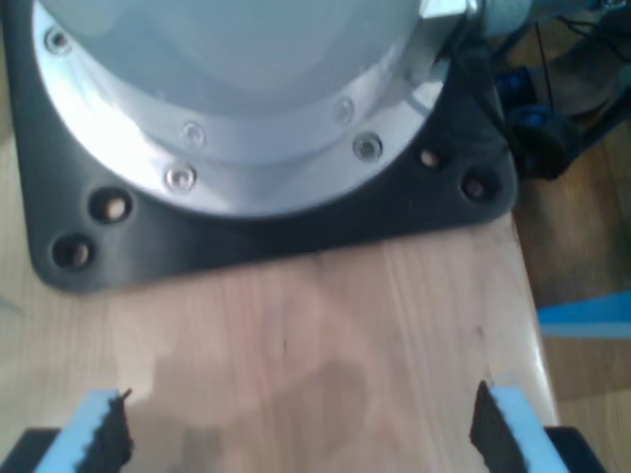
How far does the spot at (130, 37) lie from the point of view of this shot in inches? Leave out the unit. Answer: 5
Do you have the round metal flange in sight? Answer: yes
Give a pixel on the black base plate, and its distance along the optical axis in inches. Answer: (297, 241), 7 inches
